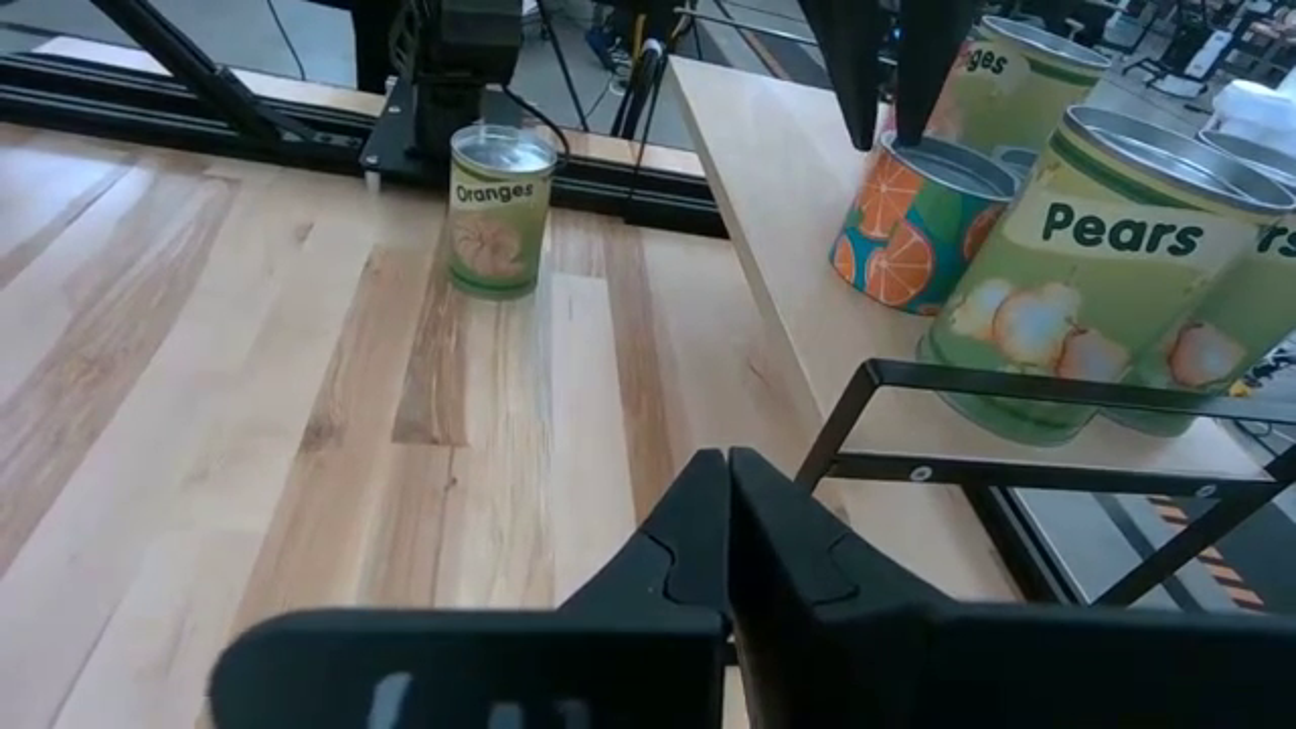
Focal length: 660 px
The green-labelled can near (1141, 211) measures 6.0 centimeters across.
The length of the green-labelled can near (1141, 211) is about 9.0 centimeters.
The green can near (1240, 325) lies at roughly 22.5 centimeters from the camera.
